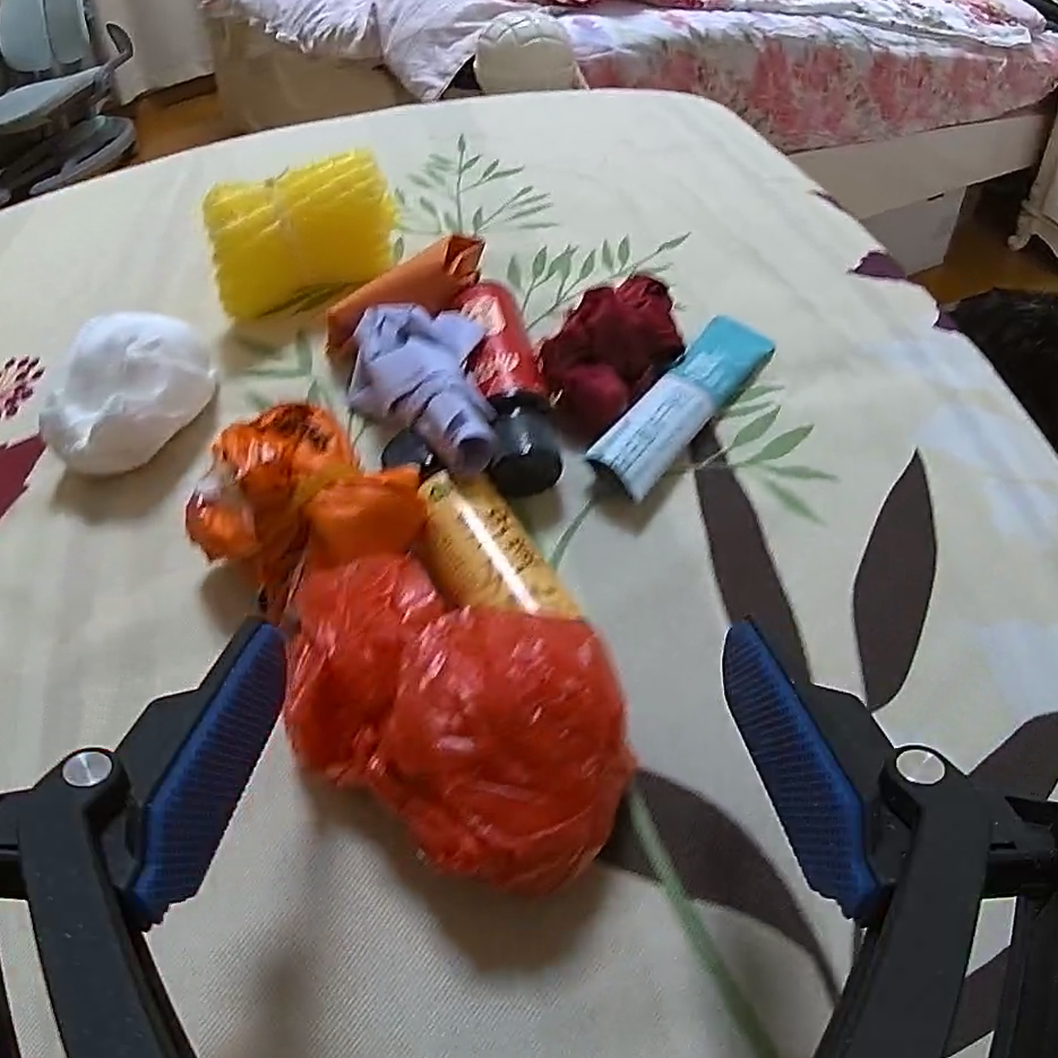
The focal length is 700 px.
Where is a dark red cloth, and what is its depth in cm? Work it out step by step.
Position in the image: (616, 341)
Edges: (569, 310), (647, 387)
Span in pixels = sqrt((647 - 569)^2 + (387 - 310)^2) = 110 px
Physical span ≈ 3.3 cm
Depth = focal length * physical span / span in pixels = 700 * 3.3 / 110 = 21.0 cm
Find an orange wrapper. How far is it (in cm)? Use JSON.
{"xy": [293, 488], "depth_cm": 14.8}
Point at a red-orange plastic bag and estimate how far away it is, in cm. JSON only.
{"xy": [474, 737], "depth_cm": 10.3}
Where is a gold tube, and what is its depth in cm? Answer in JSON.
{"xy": [497, 561], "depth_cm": 14.8}
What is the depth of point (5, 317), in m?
0.262
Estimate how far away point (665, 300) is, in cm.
22.2
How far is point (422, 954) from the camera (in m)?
0.109
